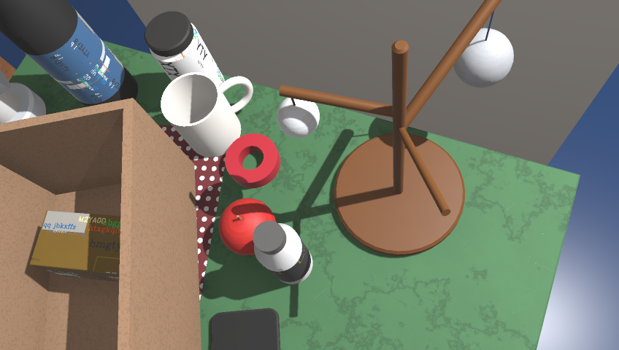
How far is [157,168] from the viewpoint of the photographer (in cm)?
54.0

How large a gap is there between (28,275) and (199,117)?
0.280 metres

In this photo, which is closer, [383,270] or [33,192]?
[383,270]

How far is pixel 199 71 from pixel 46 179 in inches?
9.13

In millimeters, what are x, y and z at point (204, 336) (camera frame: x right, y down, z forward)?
(-119, 183, 581)

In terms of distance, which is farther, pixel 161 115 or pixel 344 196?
pixel 161 115

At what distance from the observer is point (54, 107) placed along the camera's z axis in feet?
2.412

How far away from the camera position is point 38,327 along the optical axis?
59.8 cm

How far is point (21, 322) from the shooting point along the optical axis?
572mm

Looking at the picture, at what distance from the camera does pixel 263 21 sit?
0.846 metres

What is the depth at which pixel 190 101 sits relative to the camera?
65.4 centimetres

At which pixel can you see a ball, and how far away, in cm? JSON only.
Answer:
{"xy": [485, 60], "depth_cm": 47.6}

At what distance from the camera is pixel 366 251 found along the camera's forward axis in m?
0.589

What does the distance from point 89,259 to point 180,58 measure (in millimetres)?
247

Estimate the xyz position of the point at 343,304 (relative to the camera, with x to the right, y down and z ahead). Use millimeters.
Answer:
(38, 144, 570)

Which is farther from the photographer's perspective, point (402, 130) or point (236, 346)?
point (236, 346)

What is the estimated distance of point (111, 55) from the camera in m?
0.658

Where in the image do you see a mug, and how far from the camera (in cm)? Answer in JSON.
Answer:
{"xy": [197, 103], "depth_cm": 66.6}

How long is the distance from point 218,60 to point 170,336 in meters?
0.673
